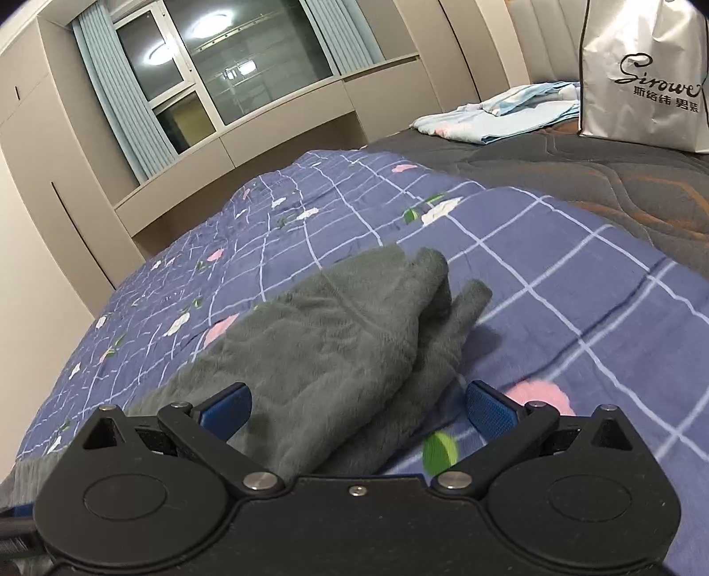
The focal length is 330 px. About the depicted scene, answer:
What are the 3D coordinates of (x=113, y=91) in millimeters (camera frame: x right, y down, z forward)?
(-1569, -1373, 1336)

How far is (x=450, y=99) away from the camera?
1548mm

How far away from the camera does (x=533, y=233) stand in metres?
0.21

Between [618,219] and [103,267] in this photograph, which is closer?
[618,219]

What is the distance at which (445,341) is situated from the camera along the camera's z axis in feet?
0.45

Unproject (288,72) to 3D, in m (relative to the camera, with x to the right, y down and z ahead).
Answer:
(-0.506, -1.682, 1.921)

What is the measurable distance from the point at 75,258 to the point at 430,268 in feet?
6.85

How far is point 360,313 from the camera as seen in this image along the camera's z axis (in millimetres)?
154

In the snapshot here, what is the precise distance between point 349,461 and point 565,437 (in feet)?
0.26

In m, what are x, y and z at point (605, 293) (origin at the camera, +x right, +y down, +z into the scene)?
(0.140, -0.007, 0.149)

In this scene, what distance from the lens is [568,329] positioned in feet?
0.49

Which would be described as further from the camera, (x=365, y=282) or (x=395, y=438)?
(x=365, y=282)

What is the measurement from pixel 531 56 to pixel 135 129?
7.334 feet

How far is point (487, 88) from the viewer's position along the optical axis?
1549 millimetres

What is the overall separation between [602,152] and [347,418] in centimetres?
54.9

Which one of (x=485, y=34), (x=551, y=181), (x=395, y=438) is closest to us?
(x=395, y=438)

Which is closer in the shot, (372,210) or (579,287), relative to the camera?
(579,287)

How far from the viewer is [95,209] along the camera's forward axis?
51.63 inches

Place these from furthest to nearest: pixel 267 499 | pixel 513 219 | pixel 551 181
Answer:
1. pixel 551 181
2. pixel 513 219
3. pixel 267 499

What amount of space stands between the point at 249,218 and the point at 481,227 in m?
0.61

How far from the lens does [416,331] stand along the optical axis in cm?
13.4

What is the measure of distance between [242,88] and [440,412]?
2.49m

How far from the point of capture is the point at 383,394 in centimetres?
12.0
